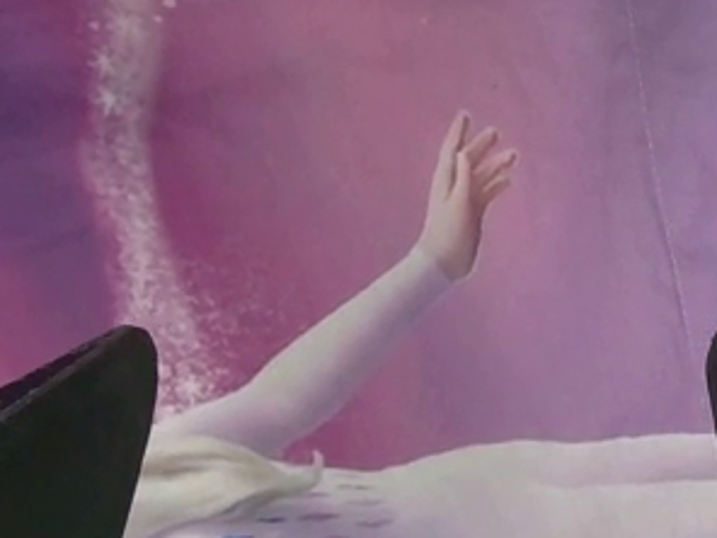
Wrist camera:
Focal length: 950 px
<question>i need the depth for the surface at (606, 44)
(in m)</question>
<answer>0.216 meters</answer>
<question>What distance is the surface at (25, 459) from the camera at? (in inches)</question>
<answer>4.2 inches</answer>
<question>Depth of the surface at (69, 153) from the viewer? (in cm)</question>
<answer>27.1 centimeters</answer>
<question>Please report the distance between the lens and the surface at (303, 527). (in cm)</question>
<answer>32.5 centimeters</answer>
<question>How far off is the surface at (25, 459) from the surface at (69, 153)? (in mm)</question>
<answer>177 millimeters</answer>
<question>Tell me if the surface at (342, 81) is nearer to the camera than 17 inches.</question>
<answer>yes</answer>
